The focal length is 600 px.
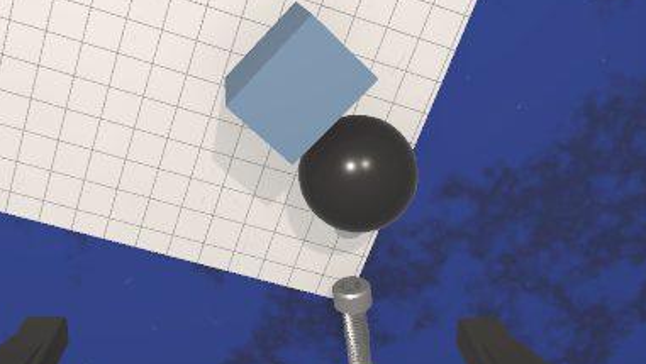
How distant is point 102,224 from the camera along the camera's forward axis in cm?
37.0

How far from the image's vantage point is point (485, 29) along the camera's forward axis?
0.366 m

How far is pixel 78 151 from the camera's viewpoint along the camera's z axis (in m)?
0.350

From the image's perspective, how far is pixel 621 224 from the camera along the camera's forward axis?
43.2 cm

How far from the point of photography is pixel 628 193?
424mm

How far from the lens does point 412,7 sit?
0.351 meters

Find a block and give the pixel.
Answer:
(295, 83)

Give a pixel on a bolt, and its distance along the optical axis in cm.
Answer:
(353, 308), 39.3 cm

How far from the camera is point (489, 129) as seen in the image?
1.281 feet

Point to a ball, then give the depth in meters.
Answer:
(358, 175), 0.314 meters
